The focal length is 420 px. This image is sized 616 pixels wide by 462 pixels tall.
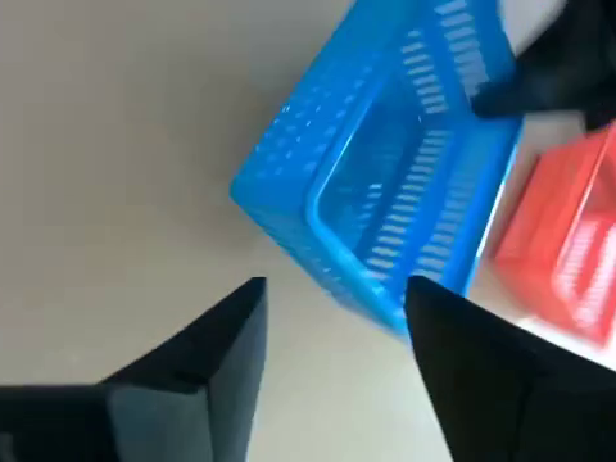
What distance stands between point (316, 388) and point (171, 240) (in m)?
0.115

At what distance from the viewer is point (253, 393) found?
0.089 meters

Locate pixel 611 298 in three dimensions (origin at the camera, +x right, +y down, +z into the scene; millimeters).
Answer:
(247, 55, 337)

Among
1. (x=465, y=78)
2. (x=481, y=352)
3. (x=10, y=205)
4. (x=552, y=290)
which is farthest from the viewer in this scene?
(x=552, y=290)

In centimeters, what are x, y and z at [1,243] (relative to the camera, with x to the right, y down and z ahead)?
(-11.4, 0.5, 15.7)

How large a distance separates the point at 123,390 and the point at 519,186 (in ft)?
1.133

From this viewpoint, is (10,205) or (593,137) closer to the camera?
(10,205)

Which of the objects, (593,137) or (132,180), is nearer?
(132,180)

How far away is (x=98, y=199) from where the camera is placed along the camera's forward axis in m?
0.174

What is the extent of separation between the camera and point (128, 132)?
0.587 feet

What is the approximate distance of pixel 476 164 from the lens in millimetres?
217

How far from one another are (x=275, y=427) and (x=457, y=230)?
0.455 ft

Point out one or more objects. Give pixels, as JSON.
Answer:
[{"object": "orange basket", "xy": [574, 231]}]

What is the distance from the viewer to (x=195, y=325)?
77mm

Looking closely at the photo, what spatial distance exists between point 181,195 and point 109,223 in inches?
1.28

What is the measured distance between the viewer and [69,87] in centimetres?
16.6

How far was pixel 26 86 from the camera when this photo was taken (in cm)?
15.9

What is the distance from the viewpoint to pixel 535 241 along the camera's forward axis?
30.5 centimetres
